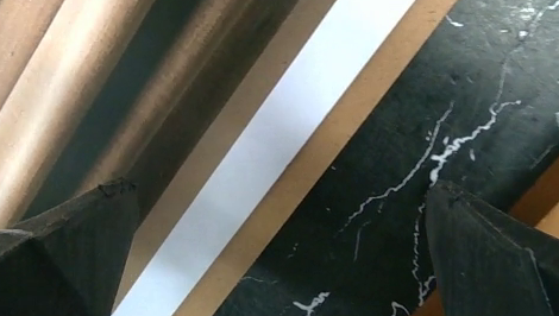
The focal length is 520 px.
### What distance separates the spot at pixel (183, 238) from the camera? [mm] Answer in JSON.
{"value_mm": 169}

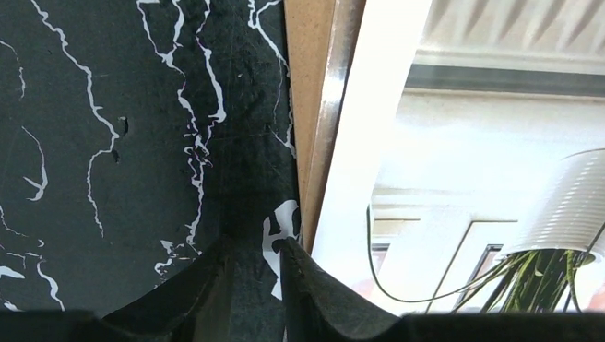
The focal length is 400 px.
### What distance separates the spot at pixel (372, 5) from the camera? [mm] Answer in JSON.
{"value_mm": 106}

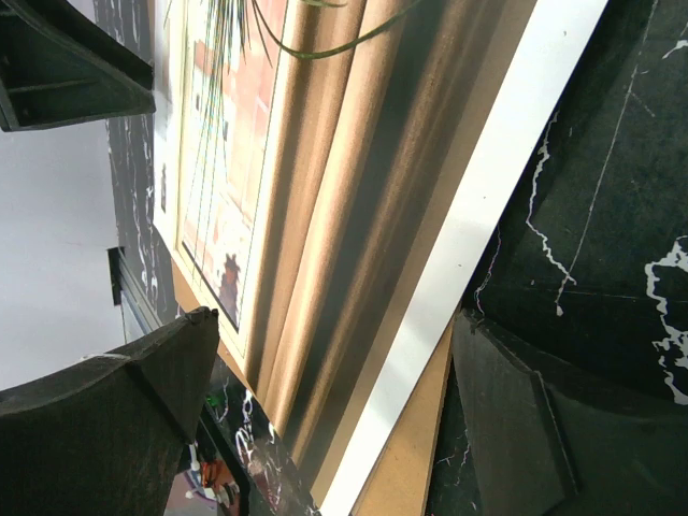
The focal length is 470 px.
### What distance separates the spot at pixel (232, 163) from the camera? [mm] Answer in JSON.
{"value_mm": 262}

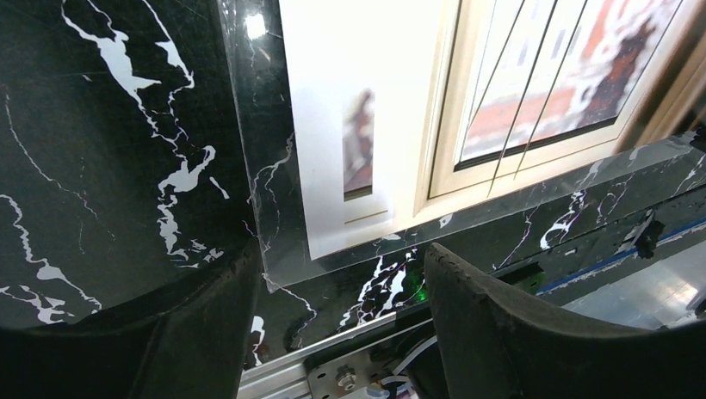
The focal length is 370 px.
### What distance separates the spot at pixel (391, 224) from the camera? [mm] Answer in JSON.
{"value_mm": 169}

